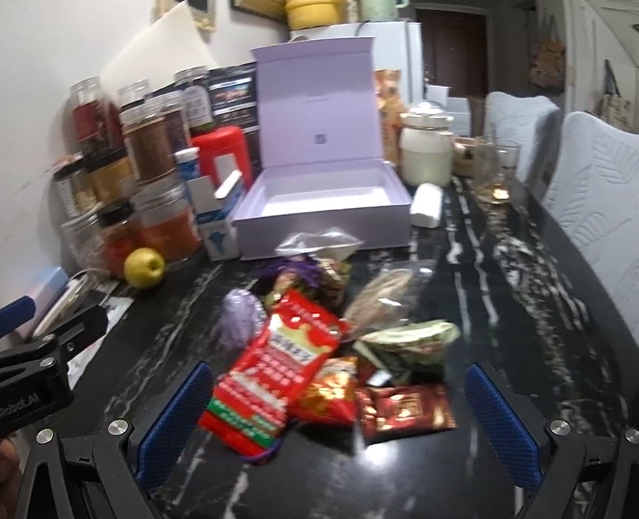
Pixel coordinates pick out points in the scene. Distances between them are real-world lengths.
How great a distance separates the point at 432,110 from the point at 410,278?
1.199ft

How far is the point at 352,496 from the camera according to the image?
5.79 inches

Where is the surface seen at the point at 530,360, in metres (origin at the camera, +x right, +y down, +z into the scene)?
(0.181, 0.087, 0.206)

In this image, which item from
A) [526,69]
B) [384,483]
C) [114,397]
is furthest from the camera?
[526,69]

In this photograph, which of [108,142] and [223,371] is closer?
[223,371]

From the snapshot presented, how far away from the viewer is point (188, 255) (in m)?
0.397

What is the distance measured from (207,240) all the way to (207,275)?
0.047 m

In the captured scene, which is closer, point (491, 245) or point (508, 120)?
point (491, 245)

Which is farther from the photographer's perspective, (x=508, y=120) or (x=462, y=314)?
(x=508, y=120)

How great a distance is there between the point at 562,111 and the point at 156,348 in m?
2.475

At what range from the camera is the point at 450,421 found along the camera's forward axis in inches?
6.96

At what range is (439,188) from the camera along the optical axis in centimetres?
50.2

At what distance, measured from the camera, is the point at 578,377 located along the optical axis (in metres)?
0.177

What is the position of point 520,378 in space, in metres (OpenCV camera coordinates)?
(0.163, 0.096, 0.195)

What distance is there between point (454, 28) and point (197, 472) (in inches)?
170.52

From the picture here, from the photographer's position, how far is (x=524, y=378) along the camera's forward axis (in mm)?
195

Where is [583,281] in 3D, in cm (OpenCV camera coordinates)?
(32.8, 2.4, 27.3)

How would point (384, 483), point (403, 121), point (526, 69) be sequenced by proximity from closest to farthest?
point (384, 483) < point (403, 121) < point (526, 69)

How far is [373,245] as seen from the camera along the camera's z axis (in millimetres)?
380

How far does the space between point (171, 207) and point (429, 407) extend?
14.28 inches

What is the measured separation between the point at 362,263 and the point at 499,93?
884 mm

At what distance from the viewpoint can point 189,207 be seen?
386mm

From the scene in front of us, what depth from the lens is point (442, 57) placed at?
9.844 feet
